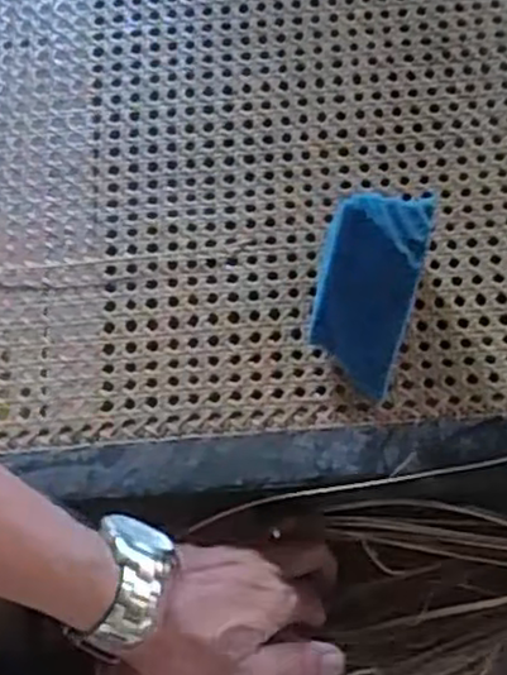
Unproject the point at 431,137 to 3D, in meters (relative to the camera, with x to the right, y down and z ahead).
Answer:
(0.115, -0.129, 0.545)

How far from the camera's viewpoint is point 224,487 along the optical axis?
47.9 cm

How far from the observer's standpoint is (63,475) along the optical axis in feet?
1.624

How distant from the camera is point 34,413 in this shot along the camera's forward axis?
0.510m

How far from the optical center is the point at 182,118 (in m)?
0.570

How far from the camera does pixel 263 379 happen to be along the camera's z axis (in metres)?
0.503

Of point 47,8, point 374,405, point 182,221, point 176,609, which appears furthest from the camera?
point 47,8

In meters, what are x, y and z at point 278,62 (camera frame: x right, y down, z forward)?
(0.018, -0.185, 0.577)

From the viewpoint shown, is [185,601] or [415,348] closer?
[185,601]

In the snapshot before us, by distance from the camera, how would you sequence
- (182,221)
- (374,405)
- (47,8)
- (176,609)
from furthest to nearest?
(47,8)
(182,221)
(374,405)
(176,609)

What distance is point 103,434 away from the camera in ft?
1.649

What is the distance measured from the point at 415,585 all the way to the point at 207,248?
255 mm

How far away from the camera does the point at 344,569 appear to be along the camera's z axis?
553 mm

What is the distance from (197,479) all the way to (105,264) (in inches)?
5.90

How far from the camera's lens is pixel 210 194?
1.802 ft

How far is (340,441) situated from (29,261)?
8.89 inches

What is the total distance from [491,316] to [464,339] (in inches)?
0.87

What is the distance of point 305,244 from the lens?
0.527 metres

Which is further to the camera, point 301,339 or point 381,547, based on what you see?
point 381,547

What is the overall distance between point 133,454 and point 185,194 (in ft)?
0.558

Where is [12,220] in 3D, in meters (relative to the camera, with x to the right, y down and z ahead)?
(-0.153, -0.074, 0.558)

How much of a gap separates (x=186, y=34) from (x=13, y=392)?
27.0 centimetres
